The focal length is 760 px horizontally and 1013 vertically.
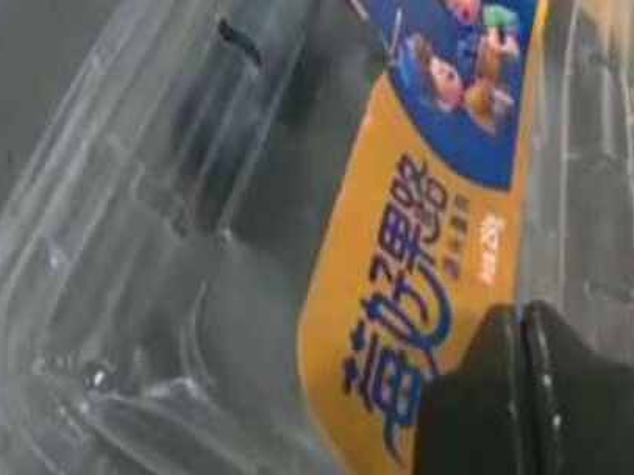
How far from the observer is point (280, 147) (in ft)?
0.643

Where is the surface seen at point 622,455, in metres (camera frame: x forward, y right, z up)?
(0.103, 0.044, -0.023)

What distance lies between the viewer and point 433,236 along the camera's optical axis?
0.530 ft

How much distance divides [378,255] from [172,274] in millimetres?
42

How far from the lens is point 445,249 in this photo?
6.40 inches

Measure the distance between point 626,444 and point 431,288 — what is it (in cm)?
5.7

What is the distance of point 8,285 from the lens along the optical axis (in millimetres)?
134

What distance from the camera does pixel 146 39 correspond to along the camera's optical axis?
177 mm

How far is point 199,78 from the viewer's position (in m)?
0.186

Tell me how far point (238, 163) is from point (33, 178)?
51 millimetres

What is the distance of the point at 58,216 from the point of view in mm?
146

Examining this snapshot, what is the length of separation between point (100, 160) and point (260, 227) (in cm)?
3.9

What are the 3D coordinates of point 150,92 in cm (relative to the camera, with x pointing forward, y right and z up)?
(17.3, -3.4, 2.3)

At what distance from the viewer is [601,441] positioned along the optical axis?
4.16 inches

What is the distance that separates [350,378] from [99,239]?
0.169ft

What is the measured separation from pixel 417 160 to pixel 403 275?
0.082ft

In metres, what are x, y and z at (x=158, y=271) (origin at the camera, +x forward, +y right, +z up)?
(0.161, -0.031, -0.005)

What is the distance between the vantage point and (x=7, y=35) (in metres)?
0.152
